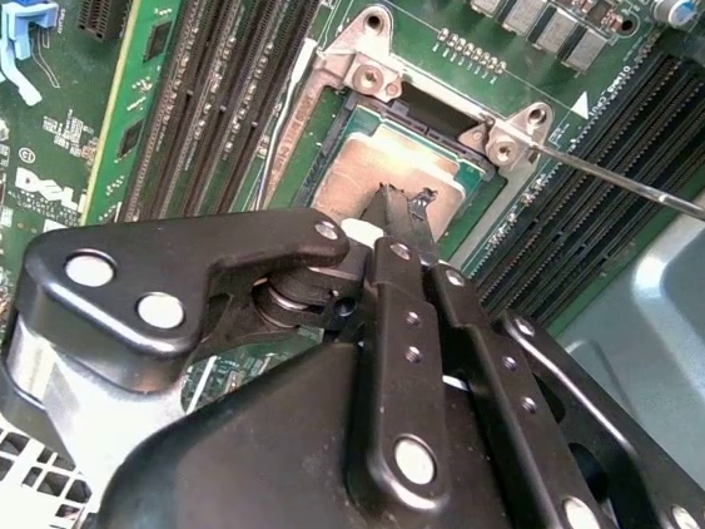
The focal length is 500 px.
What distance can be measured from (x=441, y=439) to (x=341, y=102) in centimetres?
10.8

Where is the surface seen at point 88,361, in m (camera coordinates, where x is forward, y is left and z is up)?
(0.065, 0.034, -0.013)

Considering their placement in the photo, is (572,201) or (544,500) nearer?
(544,500)

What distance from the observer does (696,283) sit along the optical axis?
155 mm

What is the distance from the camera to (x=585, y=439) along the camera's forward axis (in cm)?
10.1

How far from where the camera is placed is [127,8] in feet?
0.44

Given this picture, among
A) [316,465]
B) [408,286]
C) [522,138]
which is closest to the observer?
[316,465]

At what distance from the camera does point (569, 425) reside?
103 mm

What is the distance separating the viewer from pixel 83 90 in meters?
0.15

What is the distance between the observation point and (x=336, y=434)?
2.64 inches

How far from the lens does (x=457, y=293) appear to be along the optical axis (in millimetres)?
120

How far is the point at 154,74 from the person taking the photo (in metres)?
0.13

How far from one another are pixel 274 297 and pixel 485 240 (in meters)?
0.09

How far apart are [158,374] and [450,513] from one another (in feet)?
0.14

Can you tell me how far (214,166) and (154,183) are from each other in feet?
0.07

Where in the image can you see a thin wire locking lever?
(658, 198)

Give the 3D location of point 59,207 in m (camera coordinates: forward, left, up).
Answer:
(0.170, 0.102, 0.020)

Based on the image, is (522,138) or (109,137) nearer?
(109,137)
